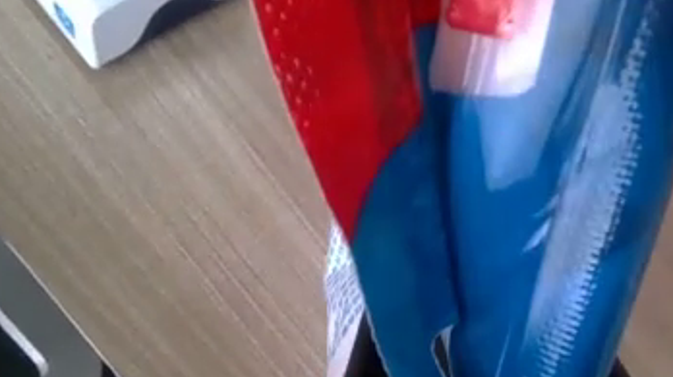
### Tell me if pixel column 70, row 126 is beyond 600 mm from the camera.
(a) Yes
(b) No
(b)

### Could you tell me how far apart pixel column 215, row 254 and pixel column 234, row 203 really are?
32 mm.

### i need the depth for pixel column 126, row 174
(a) 525 mm
(b) 266 mm
(c) 374 mm
(c)

### How much distance separates the camera from pixel column 153, row 339?
(a) 217 mm
(b) 350 mm
(c) 135 mm
(d) 84 mm
(b)

